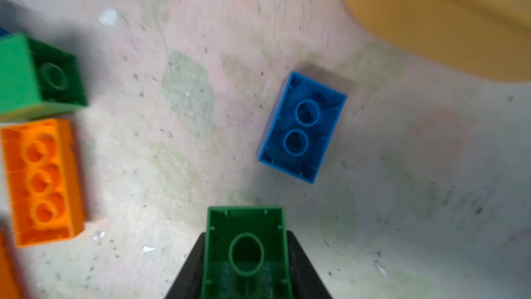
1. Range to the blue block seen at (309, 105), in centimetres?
11 cm.
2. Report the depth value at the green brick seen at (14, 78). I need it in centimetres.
10 cm.
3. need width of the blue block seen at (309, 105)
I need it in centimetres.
3 cm.
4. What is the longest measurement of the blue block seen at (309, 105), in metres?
0.05 m.
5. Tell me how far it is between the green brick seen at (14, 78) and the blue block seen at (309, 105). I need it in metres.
0.15 m.
